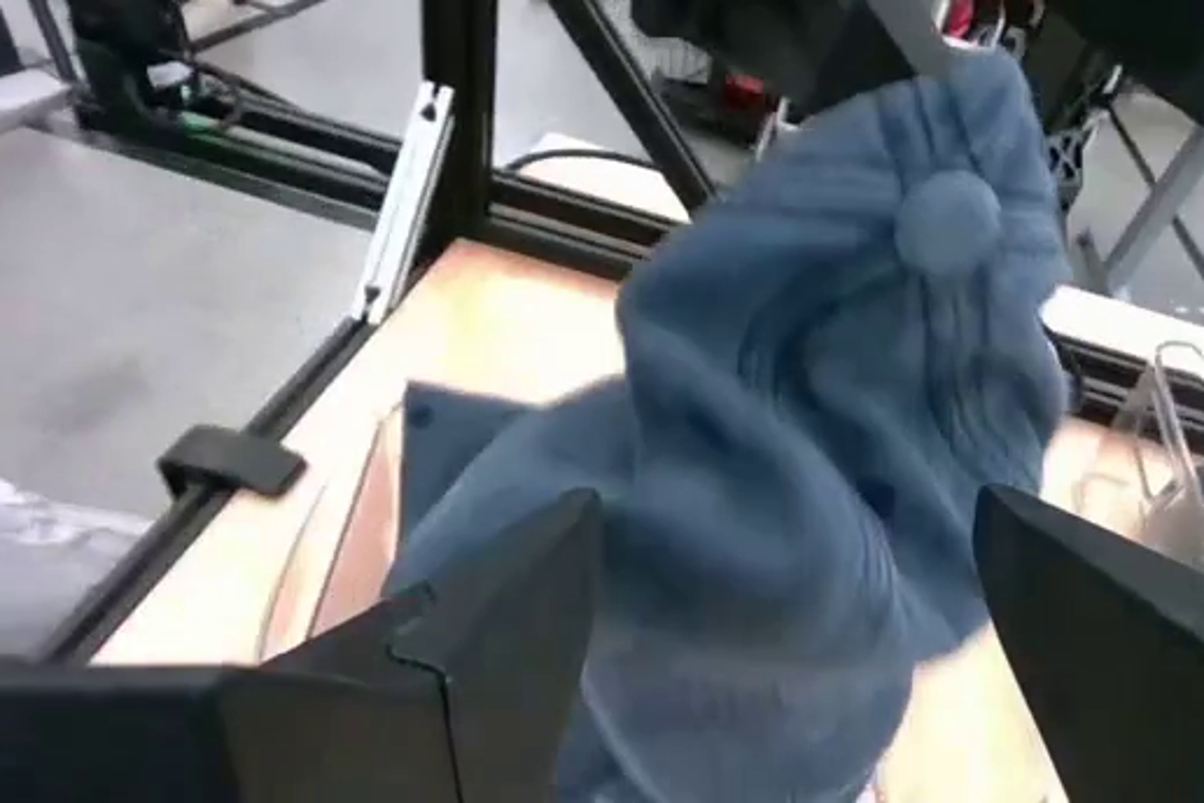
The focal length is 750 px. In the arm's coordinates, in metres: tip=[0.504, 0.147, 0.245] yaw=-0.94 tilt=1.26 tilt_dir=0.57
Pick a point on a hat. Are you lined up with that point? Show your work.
Hat: pixel (848, 433)
Spot straight below the gripper: (780, 522)
Gap right in the image ~ 0.010 m
Gap up in the image ~ 0.016 m
Image right, in the arm's axes = (cos(yaw), sin(yaw)) = (cos(-0.94), sin(-0.94)) = (0.590, -0.808)
Image up, in the arm's axes = (-sin(yaw), cos(yaw)) = (0.808, 0.590)
Move = gap right * image right + gap up * image up = 0.010 * (0.590, -0.808) + 0.016 * (0.808, 0.590) = (0.019, 0.001) m
Goal = tip + move = (0.504, 0.147) + (0.019, 0.001) = (0.523, 0.148) m
Length of the move = sqrt(0.019**2 + 0.001**2) = 0.019 m
Lined up (within 0.02 m)? 0.019 < 0.02, so yes
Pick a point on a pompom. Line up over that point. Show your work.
Pompom: pixel (953, 208)
Spot straight below the gripper: (780, 522)
Gap right in the image ~ 0.020 m
Gap up in the image ~ 0.032 m
Image right, in the arm's axes = (cos(yaw), sin(yaw)) = (cos(-0.94), sin(-0.94)) = (0.590, -0.808)
Image up, in the arm's axes = (-sin(yaw), cos(yaw)) = (0.808, 0.590)
Move = gap right * image right + gap up * image up = 0.020 * (0.590, -0.808) + 0.032 * (0.808, 0.590) = (0.038, 0.003) m
Goal = tip + move = (0.504, 0.147) + (0.038, 0.003) = (0.542, 0.150) m
Length of the move = sqrt(0.038**2 + 0.003**2) = 0.038 m
Lined up already (within 0.02 m)? 0.038 >= 0.02, so no
